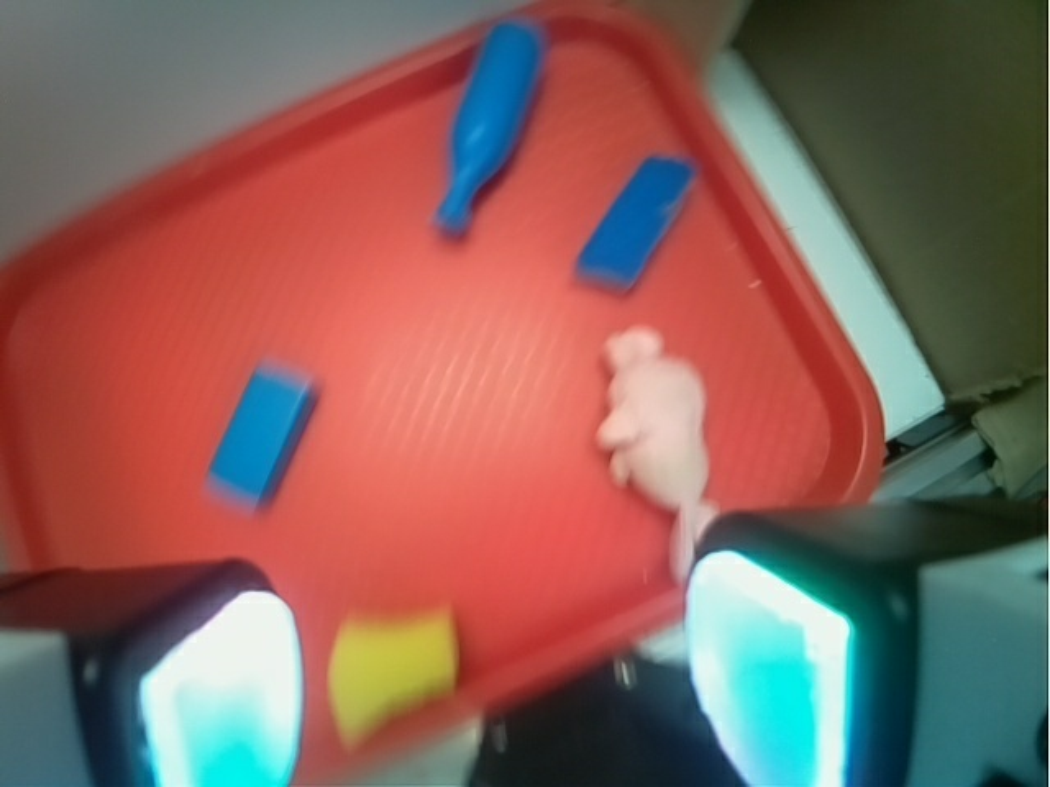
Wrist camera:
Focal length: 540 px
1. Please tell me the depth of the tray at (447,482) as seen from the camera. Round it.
roughly 26 cm
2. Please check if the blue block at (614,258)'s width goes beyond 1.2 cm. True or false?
true
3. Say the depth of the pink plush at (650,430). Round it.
roughly 22 cm
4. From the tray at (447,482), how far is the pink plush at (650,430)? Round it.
roughly 10 cm
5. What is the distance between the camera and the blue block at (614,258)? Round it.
roughly 25 cm
